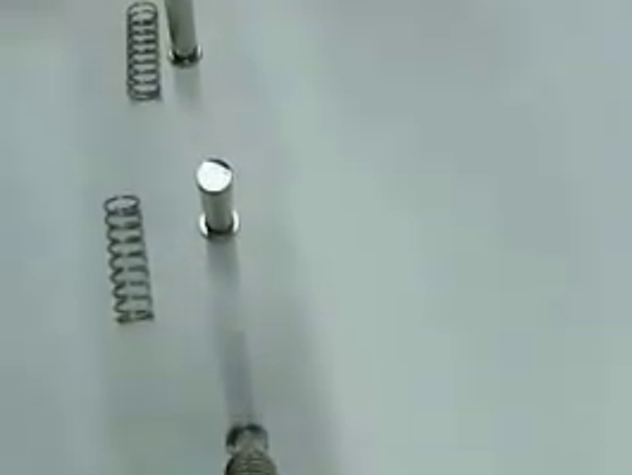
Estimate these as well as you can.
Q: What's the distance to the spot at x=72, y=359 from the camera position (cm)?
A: 18.6
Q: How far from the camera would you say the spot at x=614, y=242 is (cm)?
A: 24.4
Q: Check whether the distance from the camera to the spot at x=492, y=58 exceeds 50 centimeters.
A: No.
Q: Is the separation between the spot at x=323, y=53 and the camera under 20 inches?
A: Yes.
